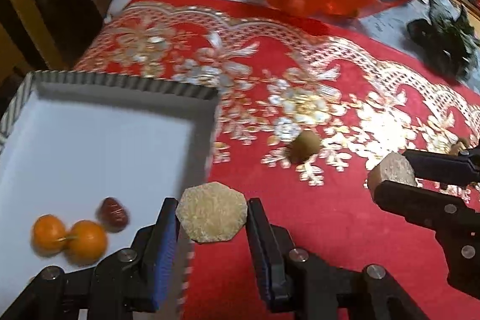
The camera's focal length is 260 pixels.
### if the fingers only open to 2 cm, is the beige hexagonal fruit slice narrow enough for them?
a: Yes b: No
b: No

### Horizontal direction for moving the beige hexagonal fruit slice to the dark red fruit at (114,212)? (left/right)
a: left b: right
a: left

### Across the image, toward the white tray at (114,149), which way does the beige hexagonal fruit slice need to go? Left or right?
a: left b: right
a: left

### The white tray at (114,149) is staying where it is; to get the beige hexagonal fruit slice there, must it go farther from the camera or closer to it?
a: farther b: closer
a: farther

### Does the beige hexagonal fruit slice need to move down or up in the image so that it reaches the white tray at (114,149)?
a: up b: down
a: up

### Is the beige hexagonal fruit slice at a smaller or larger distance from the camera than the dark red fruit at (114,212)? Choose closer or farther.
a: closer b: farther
a: closer

